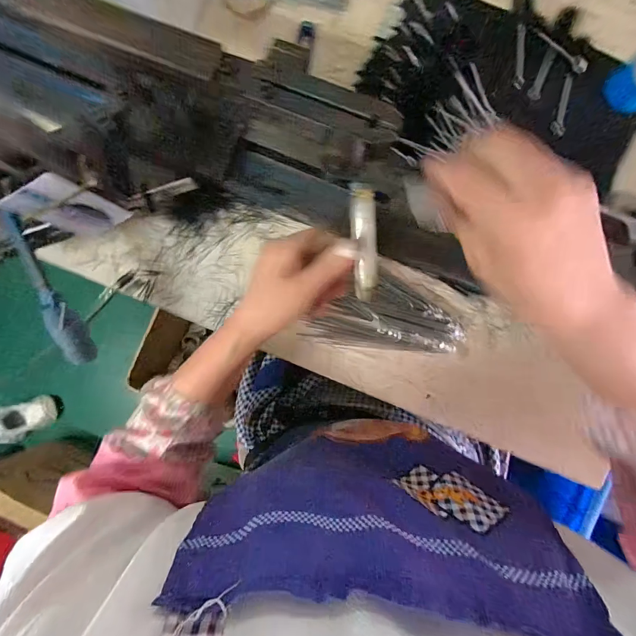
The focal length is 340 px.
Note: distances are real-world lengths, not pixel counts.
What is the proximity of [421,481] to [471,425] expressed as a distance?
180 millimetres

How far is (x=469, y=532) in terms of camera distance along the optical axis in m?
0.213

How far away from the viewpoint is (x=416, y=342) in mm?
402

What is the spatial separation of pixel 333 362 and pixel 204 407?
0.538ft

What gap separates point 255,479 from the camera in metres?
0.245

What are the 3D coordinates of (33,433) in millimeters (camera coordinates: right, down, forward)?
(-899, 365, 1078)

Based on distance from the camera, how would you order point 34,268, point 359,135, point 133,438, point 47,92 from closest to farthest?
point 359,135
point 133,438
point 34,268
point 47,92

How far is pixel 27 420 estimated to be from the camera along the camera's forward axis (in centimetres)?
106.3

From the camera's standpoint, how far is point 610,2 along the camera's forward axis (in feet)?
1.314

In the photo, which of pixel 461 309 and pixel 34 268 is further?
pixel 461 309

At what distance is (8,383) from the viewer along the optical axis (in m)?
1.102

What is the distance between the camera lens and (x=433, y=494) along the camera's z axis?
247mm

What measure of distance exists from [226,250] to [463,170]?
29.2 cm

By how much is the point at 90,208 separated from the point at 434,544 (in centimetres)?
37.4

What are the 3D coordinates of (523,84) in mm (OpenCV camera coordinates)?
(240, -272, 397)

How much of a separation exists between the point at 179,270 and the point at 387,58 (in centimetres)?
35.2

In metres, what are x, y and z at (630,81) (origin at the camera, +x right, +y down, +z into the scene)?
(0.343, -0.260, 0.374)

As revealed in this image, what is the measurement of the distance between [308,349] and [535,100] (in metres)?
0.397

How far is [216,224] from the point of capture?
0.415 meters

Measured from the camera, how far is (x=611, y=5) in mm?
400

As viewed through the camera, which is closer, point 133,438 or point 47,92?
point 133,438

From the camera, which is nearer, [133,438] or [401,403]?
[133,438]

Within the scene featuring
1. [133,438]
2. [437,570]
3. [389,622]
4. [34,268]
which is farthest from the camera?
[34,268]
